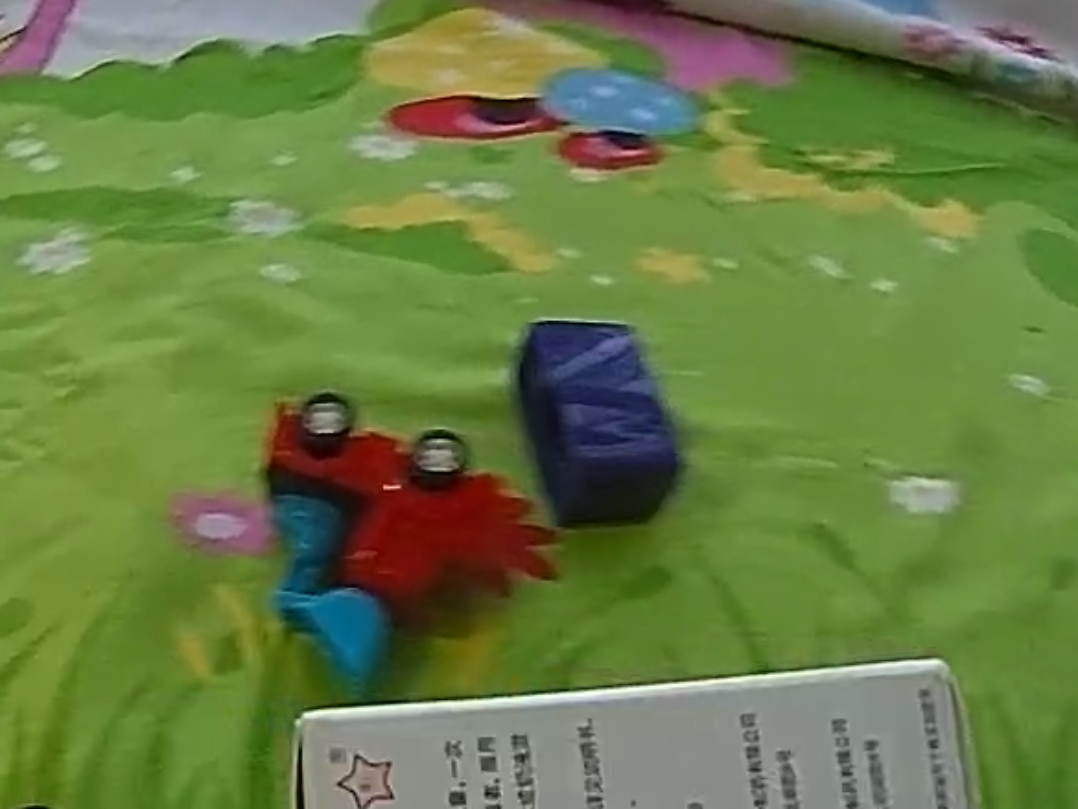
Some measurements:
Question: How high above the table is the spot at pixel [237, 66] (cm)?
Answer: 0.0 centimetres

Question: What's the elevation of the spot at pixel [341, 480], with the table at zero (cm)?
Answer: 3.0 centimetres

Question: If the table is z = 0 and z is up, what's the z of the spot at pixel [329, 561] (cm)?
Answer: 1.8 centimetres

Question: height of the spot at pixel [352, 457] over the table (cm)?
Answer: 3.2 centimetres

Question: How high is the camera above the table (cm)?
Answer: 21.7 centimetres

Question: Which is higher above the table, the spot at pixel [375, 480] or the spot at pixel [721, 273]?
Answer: The spot at pixel [375, 480]

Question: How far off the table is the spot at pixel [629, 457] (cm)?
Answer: 2.2 centimetres

